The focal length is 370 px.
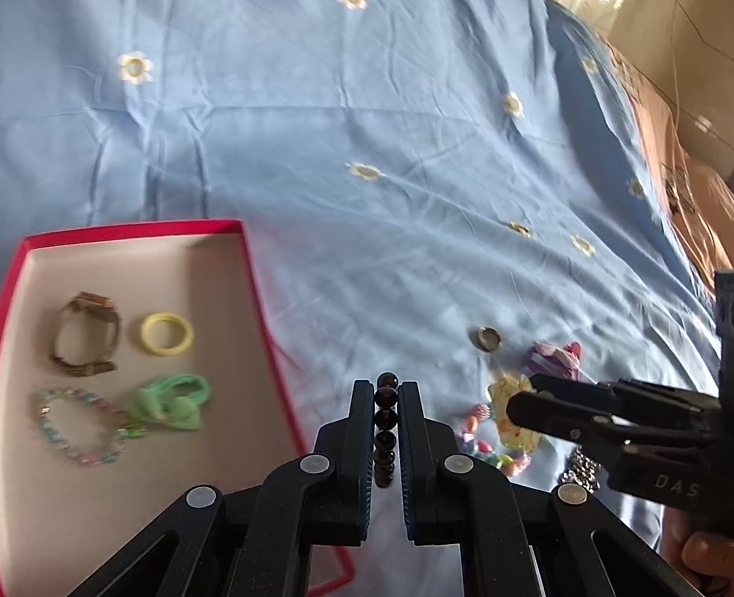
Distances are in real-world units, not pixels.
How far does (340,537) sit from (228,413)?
0.559 feet

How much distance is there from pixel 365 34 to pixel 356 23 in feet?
0.076

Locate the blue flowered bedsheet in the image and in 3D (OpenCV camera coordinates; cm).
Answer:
(341,114), at (-3.7, -25.0, 46.1)

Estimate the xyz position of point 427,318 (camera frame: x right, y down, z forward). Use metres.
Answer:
(0.051, 0.017, 0.313)

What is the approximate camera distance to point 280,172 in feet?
1.295

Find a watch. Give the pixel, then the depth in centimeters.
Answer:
(84, 338), 21.0 centimeters

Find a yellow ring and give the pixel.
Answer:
[165, 333]

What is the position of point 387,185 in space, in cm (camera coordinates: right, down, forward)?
(2.3, -13.5, 42.7)

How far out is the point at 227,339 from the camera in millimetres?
250

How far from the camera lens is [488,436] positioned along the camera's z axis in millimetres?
244

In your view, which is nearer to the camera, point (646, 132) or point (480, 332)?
point (480, 332)

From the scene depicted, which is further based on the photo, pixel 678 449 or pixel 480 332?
pixel 480 332

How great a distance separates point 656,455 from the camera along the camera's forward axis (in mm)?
98

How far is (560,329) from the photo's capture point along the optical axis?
344 mm

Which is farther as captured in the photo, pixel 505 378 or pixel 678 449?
pixel 505 378

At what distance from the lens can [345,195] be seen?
0.394 m

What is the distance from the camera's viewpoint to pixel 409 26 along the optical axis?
0.460m

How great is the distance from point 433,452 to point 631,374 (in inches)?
13.50

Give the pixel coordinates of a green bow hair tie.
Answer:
[170, 404]

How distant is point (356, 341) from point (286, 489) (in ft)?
0.703

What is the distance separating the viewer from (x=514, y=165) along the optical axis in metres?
0.555

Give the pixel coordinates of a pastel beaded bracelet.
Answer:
(80, 435)
